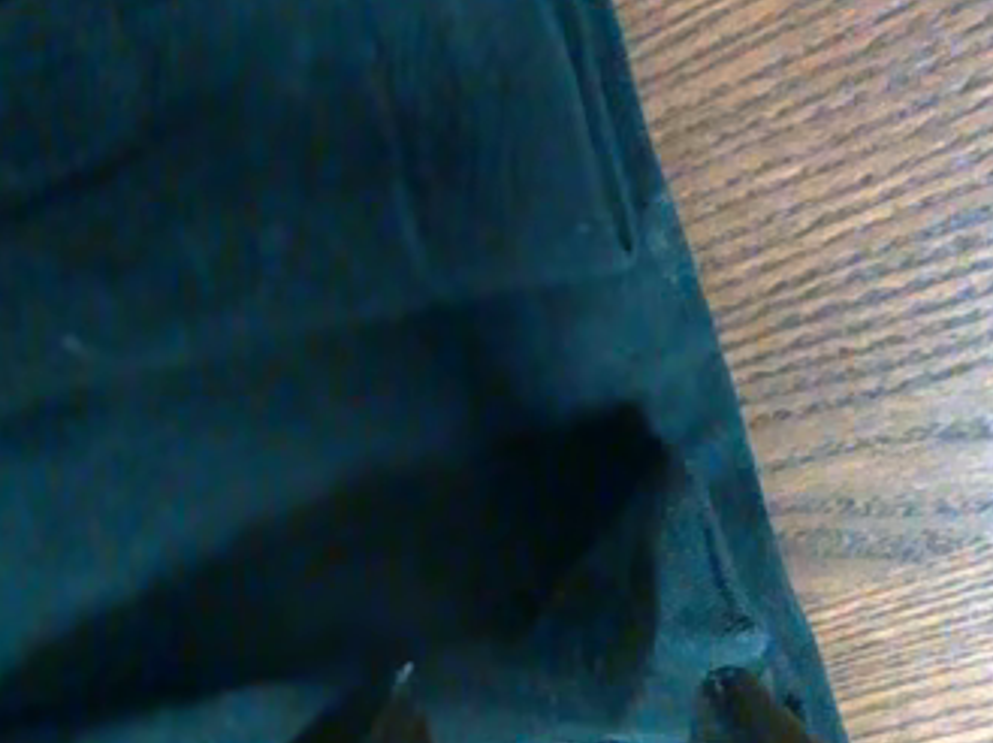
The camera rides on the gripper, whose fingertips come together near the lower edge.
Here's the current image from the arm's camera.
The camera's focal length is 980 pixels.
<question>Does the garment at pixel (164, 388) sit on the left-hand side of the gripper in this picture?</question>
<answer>yep</answer>
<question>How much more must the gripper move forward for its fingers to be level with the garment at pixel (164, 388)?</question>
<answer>around 0.056 meters</answer>
